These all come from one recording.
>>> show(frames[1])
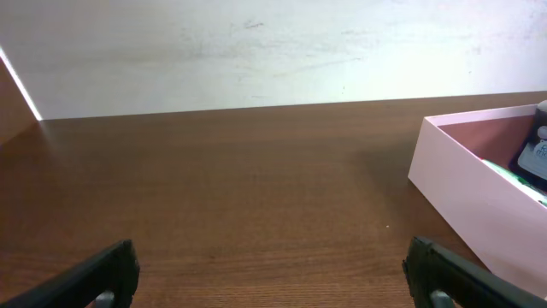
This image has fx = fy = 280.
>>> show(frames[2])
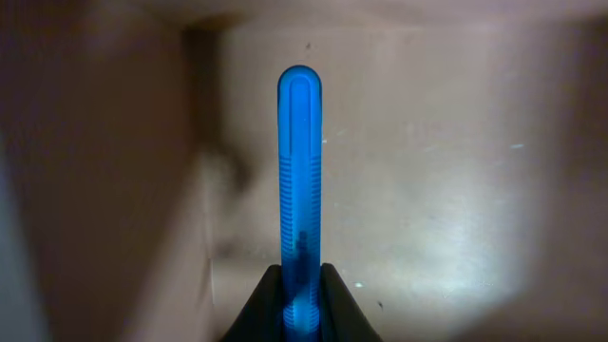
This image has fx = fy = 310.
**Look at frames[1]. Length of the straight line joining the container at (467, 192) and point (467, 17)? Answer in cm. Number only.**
42.8

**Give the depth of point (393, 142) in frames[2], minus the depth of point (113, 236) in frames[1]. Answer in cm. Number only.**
-20.3

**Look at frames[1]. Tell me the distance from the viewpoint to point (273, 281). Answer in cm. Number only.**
26.9

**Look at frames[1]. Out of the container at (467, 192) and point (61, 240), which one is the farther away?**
point (61, 240)

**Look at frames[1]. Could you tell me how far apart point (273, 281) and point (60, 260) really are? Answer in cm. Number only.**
24.0

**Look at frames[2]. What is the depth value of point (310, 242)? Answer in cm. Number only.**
7.9

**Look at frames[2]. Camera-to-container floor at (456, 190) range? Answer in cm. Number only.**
12.7

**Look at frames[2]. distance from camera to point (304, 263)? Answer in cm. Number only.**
7.9

